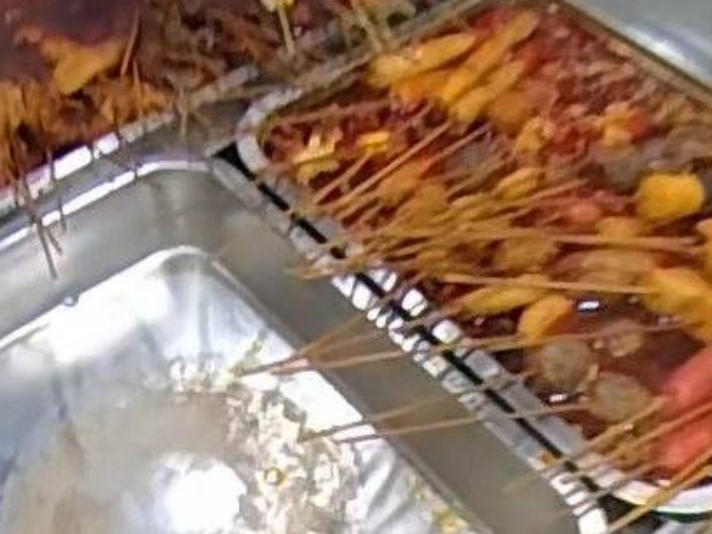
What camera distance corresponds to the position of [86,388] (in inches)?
26.87

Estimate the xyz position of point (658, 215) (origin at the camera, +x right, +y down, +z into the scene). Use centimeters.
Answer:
(18.1, -3.0, 69.7)

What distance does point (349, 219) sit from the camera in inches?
26.48

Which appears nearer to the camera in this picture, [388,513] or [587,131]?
[388,513]

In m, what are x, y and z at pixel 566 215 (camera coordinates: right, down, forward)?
(0.126, -0.031, 0.690)

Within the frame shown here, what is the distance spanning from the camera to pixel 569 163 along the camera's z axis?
28.33 inches

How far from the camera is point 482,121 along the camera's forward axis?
75.1 centimetres

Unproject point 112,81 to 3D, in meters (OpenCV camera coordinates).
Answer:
(-0.178, -0.136, 0.801)

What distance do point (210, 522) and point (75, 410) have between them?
0.12 metres

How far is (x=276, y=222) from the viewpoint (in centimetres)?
68.0

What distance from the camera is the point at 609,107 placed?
2.517ft

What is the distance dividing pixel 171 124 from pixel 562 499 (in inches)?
14.25

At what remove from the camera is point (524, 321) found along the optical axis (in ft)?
2.13

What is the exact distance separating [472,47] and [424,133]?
0.09 metres

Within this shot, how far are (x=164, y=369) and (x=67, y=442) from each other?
7.8 centimetres

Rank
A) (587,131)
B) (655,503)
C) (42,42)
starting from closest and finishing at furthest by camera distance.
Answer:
1. (655,503)
2. (587,131)
3. (42,42)

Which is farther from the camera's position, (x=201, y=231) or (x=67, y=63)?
(x=67, y=63)

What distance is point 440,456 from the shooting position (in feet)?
2.11

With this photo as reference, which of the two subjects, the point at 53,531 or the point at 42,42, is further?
the point at 42,42

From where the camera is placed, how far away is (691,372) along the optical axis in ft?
2.00

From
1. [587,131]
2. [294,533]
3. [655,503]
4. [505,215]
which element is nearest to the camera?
[655,503]

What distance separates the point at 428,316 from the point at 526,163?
14.8 cm

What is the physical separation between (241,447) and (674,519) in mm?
244
